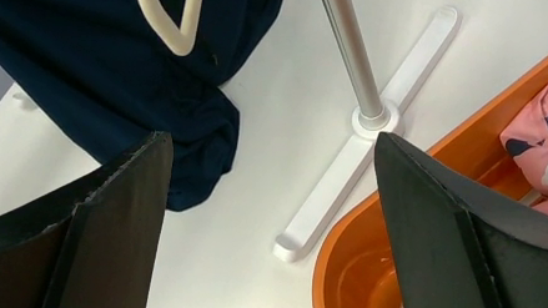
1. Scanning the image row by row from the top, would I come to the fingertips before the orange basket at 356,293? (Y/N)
Y
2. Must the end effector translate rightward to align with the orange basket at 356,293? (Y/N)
Y
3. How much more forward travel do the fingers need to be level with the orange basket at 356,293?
approximately 4.4 cm
